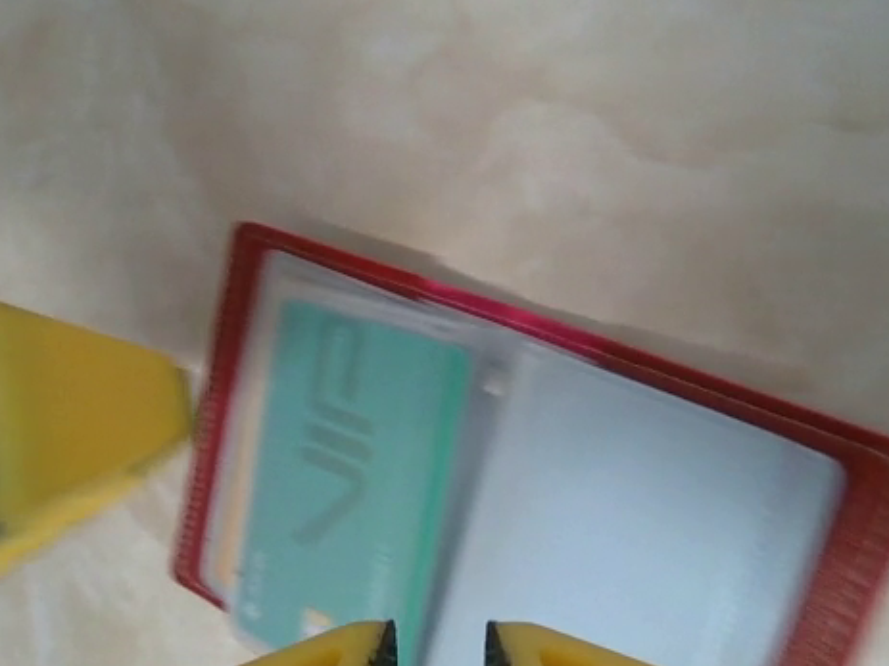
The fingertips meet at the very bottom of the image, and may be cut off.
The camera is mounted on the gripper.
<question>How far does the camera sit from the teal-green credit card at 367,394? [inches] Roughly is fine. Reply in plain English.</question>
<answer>Measured from the camera, the teal-green credit card at 367,394 is 7 inches away.</answer>
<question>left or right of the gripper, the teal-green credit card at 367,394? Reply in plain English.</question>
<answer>Relative to the end effector, the teal-green credit card at 367,394 falls on the left.</answer>
